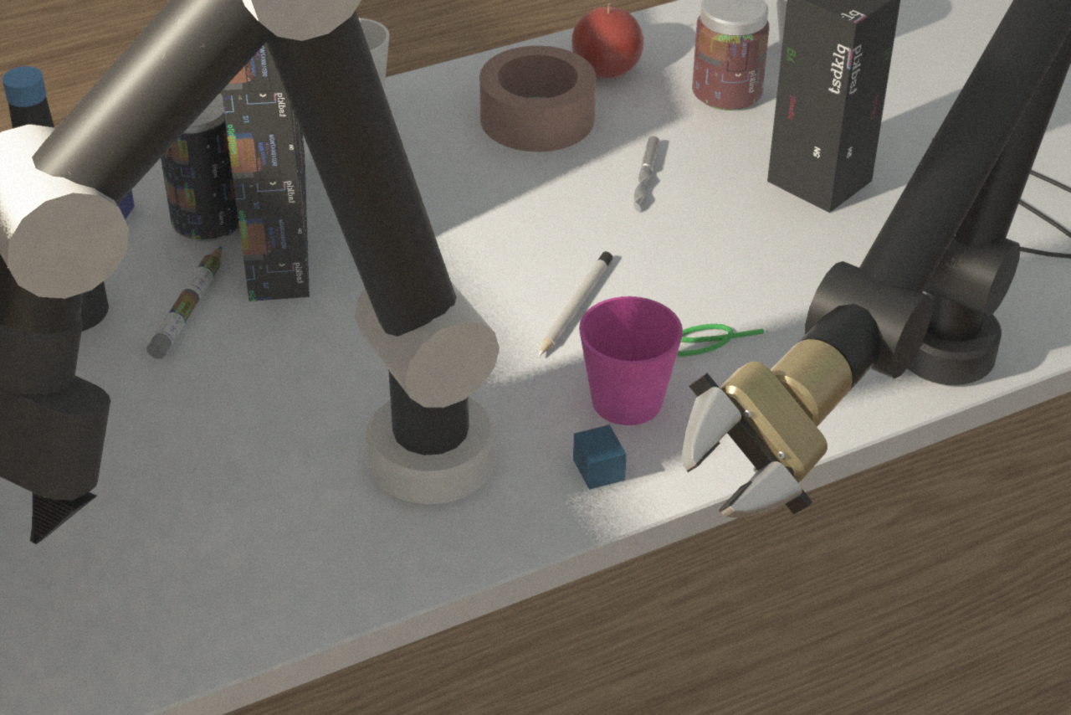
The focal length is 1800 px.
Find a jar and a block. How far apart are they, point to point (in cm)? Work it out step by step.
Jar: pixel (730, 53), depth ≈ 170.2 cm
Block: pixel (599, 456), depth ≈ 135.3 cm
Difference across the image ≈ 38.6 cm
Depth difference = 170.2 − 135.3 = 34.9 cm
Straight-line distance = √(difference across the image² + depth difference²) = √(38.6² + 34.9²) = 52.0 cm
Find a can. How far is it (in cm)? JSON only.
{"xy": [202, 178], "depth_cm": 154.4}
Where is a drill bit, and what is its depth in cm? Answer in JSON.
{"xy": [646, 171], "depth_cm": 166.1}
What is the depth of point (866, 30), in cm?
151.7
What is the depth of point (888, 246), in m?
1.257
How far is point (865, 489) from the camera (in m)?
2.209
